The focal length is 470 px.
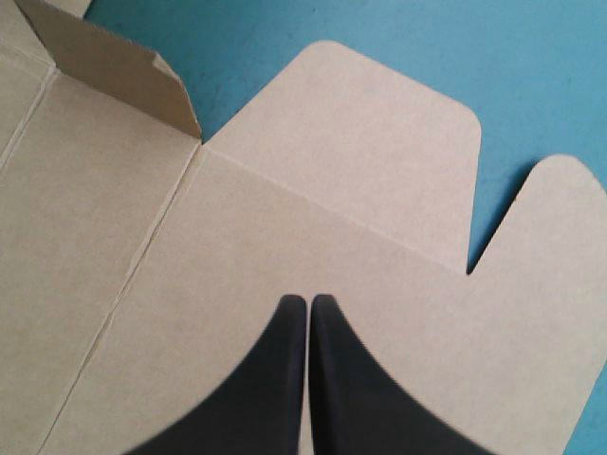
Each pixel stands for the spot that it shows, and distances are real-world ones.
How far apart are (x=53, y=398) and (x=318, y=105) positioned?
233 millimetres

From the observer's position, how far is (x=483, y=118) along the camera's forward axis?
0.979ft

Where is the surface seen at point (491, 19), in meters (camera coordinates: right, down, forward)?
(0.121, -0.119, 0.301)

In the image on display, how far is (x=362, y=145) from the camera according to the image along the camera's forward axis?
29.2 centimetres

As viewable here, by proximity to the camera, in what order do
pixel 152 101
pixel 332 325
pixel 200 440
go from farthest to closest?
pixel 152 101, pixel 332 325, pixel 200 440

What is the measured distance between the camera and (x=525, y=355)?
29.2 cm

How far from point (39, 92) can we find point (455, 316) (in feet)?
0.937

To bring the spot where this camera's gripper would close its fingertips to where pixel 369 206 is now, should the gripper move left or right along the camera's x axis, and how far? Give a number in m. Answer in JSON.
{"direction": "right", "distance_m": 0.041}

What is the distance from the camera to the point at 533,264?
0.970ft

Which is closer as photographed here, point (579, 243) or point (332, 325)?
point (332, 325)

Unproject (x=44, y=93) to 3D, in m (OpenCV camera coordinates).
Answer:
(-0.153, -0.067, 0.281)

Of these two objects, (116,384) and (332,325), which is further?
(116,384)

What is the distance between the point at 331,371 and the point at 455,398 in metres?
0.241

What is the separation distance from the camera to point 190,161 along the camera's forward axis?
0.285 metres

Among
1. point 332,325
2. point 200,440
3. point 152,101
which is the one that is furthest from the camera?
point 152,101

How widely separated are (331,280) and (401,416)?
0.718ft

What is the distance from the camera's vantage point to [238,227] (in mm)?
285

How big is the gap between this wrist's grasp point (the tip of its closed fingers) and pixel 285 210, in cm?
16.8

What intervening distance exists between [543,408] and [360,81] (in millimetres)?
232

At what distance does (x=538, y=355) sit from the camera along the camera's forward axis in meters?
0.293

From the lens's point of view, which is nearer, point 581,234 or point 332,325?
point 332,325

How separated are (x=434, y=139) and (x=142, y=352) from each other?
219 millimetres

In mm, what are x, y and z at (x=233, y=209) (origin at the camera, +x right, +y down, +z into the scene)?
(-42, 2, 285)

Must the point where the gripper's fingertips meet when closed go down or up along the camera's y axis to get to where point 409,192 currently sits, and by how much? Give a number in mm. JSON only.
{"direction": "up", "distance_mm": 40}

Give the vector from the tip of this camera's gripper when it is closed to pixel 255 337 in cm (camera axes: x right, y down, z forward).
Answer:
(-2.9, 4.8, 16.0)

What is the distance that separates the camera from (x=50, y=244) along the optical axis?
27.8cm

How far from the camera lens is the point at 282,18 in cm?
29.2
